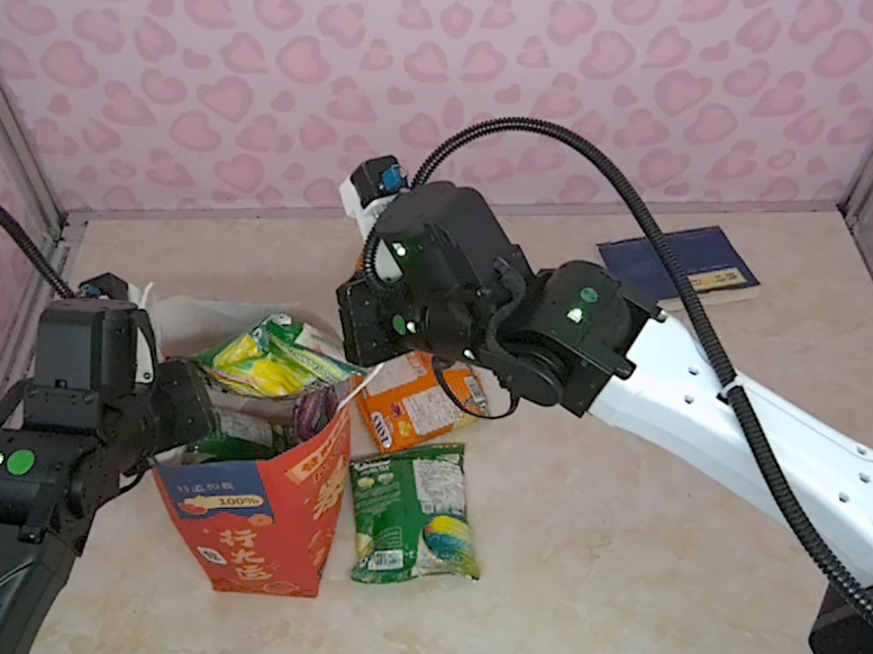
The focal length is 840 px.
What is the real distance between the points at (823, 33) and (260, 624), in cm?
96.2
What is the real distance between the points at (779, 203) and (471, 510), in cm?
69.5
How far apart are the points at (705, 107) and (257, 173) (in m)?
0.63
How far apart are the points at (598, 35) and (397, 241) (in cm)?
65.8
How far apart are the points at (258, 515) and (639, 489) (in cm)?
45.2
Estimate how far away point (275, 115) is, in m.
1.13
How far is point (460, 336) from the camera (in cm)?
54.4
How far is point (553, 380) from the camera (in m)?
0.48
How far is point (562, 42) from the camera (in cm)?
105.5
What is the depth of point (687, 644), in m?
0.85
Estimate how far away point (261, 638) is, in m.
0.85
